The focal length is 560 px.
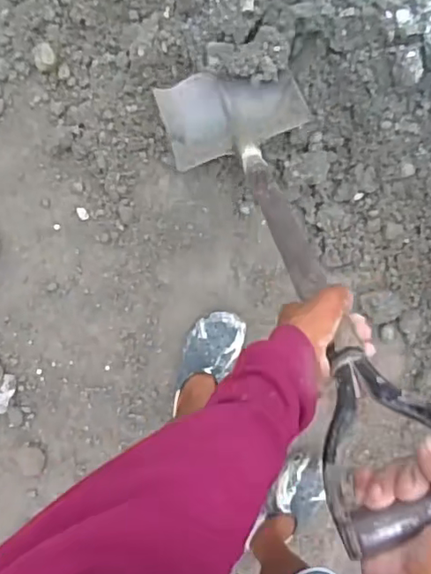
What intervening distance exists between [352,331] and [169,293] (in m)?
0.73

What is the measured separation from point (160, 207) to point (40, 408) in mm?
513

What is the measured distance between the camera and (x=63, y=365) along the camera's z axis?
1227 millimetres

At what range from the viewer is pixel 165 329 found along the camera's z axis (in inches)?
47.27

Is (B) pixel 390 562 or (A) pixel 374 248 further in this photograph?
(A) pixel 374 248

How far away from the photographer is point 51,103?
1.21 m

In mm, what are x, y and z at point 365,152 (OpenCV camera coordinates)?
(277, -243, 1061)

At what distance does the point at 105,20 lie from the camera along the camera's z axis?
117.2 centimetres

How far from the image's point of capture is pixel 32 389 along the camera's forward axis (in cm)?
122.3

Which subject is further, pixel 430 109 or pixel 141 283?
pixel 141 283

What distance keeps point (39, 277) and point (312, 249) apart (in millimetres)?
585

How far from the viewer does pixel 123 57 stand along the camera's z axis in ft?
3.78

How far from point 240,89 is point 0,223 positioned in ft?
1.91

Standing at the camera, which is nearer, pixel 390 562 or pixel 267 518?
pixel 390 562

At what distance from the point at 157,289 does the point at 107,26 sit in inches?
20.61

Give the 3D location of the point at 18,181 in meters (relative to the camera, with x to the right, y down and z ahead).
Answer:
(-0.419, -0.220, 1.235)

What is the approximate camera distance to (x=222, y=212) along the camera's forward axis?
118.9 cm

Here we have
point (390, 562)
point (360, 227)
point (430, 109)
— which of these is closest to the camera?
point (390, 562)

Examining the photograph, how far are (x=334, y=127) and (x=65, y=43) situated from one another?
1.877 feet

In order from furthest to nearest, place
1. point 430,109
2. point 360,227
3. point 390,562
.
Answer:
point 360,227 → point 430,109 → point 390,562

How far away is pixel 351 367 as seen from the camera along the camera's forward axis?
0.47 metres

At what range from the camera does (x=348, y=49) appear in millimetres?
986

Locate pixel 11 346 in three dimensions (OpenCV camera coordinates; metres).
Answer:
(-0.446, 0.133, 1.226)
